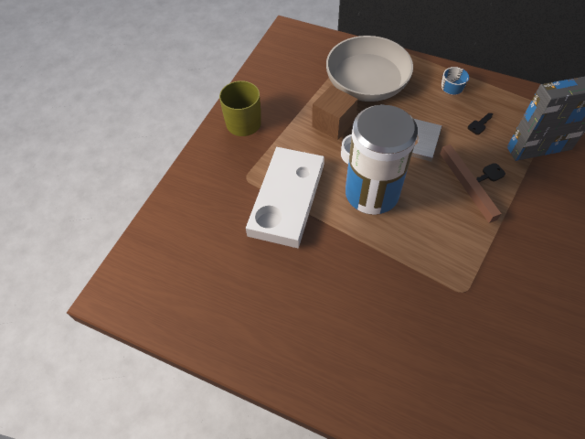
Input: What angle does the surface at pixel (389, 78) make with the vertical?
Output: 90 deg
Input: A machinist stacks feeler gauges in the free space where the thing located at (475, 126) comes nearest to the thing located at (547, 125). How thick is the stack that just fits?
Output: 3.7 centimeters
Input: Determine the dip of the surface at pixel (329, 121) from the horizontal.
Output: 90 deg
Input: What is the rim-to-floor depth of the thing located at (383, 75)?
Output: 2.2 centimeters
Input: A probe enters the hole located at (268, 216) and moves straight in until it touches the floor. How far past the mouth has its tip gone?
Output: 1.6 centimeters
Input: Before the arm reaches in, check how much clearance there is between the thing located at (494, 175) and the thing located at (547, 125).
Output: 2.5 centimeters
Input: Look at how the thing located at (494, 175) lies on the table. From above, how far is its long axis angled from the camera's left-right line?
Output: 27 deg
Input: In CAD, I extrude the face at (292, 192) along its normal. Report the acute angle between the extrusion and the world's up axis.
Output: 0 deg
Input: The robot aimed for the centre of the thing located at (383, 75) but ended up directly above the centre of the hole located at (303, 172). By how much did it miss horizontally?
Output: 20.7 centimeters
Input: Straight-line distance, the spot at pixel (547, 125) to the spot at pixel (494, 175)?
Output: 8.1 centimeters
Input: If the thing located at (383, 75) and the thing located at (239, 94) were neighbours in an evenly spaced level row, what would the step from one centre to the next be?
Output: 19.4 centimeters
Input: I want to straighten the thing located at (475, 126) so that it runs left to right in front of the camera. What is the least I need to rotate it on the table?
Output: 43 deg
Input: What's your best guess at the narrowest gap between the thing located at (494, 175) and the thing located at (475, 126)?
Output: 5.1 centimeters
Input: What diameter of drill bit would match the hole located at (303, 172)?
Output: 1.7 centimeters
